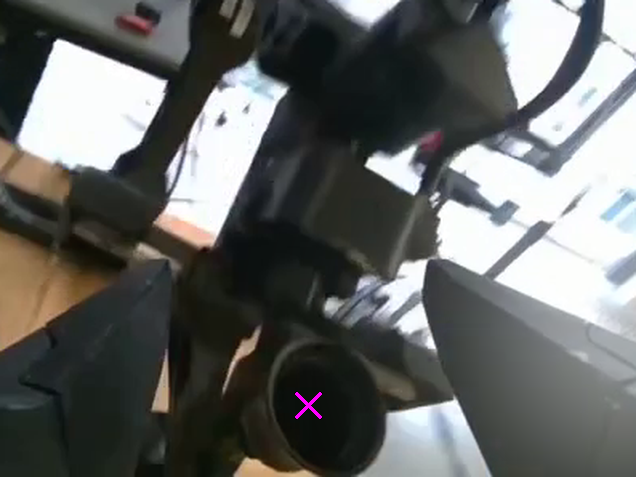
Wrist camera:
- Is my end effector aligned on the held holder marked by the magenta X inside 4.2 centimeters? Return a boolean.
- False
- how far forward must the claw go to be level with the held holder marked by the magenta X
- 7.4 centimeters
